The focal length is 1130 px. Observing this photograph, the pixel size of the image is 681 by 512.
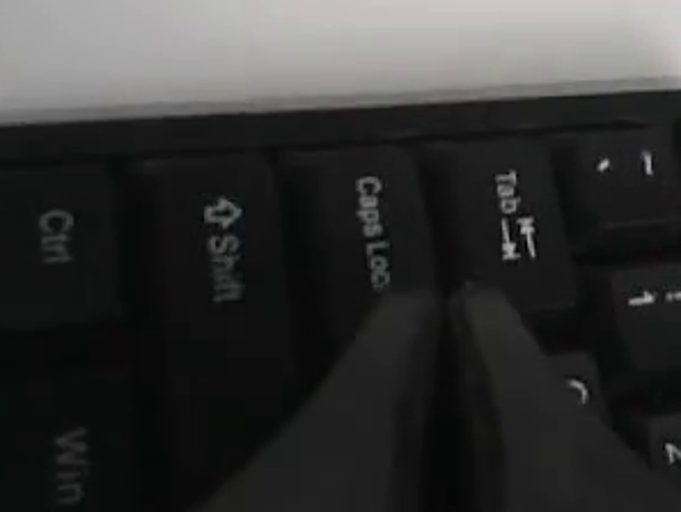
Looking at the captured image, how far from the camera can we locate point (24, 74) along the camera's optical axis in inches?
6.11

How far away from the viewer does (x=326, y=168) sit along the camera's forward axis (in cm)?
14.2

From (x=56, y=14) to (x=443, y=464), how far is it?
9.0 cm

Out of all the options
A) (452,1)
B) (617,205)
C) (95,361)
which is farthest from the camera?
(452,1)

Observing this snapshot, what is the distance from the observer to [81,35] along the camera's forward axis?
15.9cm

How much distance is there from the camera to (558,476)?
0.259 ft

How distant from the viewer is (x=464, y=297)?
0.366 feet

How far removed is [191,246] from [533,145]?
1.89 inches

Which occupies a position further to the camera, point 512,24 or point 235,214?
point 512,24

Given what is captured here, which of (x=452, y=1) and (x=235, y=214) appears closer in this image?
(x=235, y=214)

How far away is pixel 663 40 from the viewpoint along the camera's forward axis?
0.189 metres

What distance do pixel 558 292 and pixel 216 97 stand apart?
0.056 meters

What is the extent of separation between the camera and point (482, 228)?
0.475 ft

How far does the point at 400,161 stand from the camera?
0.145 m

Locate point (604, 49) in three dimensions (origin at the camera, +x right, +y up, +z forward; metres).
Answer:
(0.044, 0.034, 0.185)

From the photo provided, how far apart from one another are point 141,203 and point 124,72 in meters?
0.031

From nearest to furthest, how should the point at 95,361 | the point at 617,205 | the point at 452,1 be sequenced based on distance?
the point at 95,361
the point at 617,205
the point at 452,1

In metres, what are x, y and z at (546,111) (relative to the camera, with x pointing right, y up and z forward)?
(0.029, 0.020, 0.156)

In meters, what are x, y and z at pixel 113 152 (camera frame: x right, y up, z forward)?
(-0.027, 0.013, 0.139)

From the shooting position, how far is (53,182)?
134mm

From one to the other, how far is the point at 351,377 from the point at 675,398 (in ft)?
0.220

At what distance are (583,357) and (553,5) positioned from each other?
6.8 cm
